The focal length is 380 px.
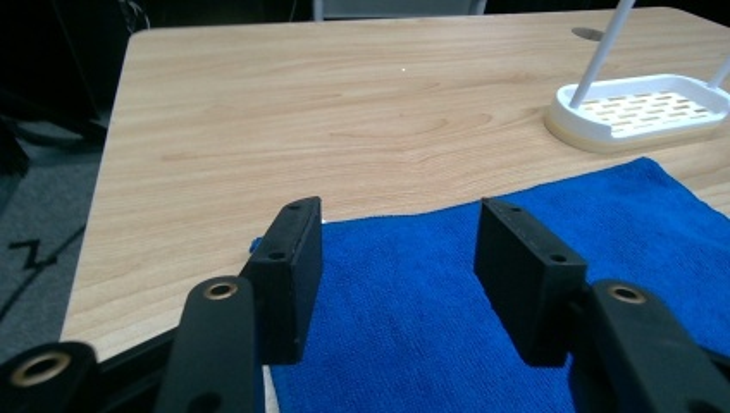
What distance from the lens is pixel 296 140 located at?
0.906ft

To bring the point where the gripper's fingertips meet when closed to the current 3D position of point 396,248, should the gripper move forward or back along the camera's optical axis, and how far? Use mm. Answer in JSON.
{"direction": "forward", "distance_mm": 91}

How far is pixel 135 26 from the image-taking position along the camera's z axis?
1.385 meters

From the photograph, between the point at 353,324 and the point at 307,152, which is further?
the point at 307,152

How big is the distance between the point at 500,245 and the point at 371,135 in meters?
0.208

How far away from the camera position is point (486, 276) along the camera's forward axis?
0.098 metres

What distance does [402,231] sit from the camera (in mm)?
213

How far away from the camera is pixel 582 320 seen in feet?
0.226

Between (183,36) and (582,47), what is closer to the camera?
(183,36)

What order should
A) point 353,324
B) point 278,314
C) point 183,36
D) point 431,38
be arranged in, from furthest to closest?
point 431,38 → point 183,36 → point 353,324 → point 278,314

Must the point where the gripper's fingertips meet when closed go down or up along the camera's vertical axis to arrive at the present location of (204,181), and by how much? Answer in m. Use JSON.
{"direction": "up", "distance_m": 0.024}

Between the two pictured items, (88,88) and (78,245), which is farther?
(88,88)

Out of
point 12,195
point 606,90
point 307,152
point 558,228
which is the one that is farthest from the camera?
point 12,195

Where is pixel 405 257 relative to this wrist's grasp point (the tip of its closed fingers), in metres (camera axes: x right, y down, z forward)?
(0.012, 0.020, 0.088)

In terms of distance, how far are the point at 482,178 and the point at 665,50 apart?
40.2 cm

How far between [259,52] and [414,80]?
0.522 feet

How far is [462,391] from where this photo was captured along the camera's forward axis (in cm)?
15.4

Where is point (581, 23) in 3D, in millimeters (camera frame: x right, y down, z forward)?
(302, -258, 520)

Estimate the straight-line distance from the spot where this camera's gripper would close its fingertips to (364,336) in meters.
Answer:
0.076

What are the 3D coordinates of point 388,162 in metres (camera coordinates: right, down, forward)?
(0.016, -0.031, 0.264)

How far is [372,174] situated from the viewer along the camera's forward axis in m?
0.254

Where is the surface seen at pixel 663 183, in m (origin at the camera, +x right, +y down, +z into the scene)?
(0.210, -0.017, 0.261)

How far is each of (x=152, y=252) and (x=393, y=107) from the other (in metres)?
0.213

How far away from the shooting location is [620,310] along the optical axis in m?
0.062

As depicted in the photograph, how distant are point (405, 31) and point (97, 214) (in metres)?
0.376

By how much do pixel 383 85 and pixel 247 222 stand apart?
0.198 meters

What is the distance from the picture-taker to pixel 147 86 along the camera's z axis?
314 millimetres
